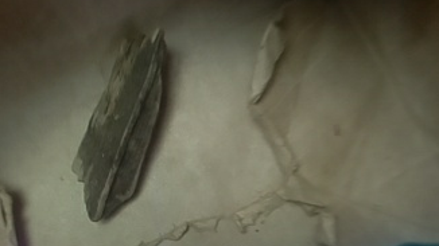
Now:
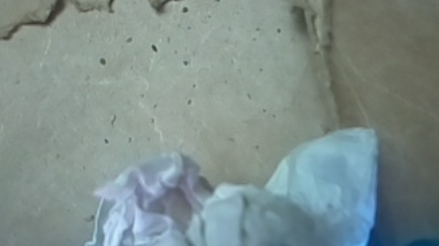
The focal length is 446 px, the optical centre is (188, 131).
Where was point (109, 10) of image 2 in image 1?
[215, 231]
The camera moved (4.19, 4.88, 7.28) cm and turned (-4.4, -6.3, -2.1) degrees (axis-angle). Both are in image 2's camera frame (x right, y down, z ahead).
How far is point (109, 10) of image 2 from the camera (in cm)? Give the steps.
Match in image 1: (215, 231)
Lens distortion: small
With the camera's turn undone = (215, 231) rotated by (4.4, 6.3, 2.1) degrees = (261, 198)
Disparity in y = 198 - 10 = 188 px
Pixels from centre = 198 - 131 = 67 px
Depth = (focal length * move down - pixels from centre * move ahead) / disparity = (446 * 4.88 - 67 * 7.28) / 188 = (2176.48 - 487.76) / 188 = 1688.72 / 188 = 9.0 cm
